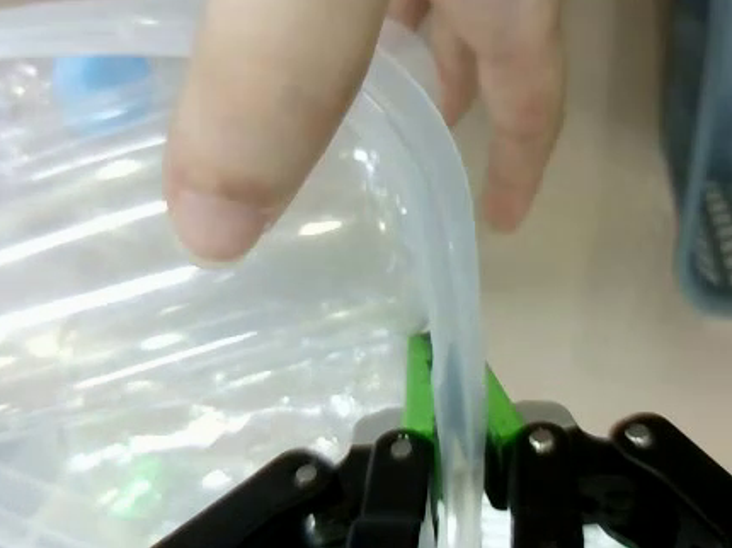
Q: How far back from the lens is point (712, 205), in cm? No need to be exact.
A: 27 centimeters
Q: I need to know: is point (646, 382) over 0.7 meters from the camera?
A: No
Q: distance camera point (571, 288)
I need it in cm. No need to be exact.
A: 35 centimeters
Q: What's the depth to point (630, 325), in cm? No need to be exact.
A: 35 centimeters
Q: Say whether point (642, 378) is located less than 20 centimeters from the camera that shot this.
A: No
